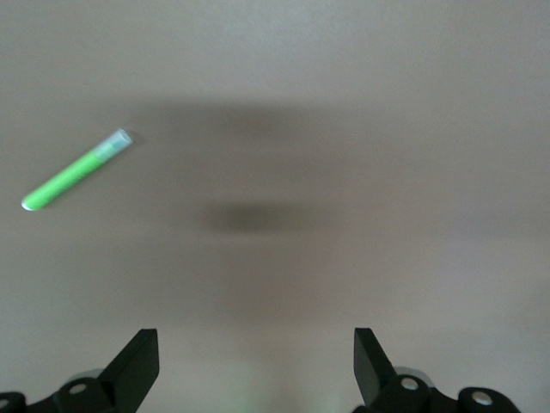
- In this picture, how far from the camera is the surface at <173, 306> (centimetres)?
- About 40.6 centimetres
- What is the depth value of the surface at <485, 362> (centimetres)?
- About 48.0 centimetres
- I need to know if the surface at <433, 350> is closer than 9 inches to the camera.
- No
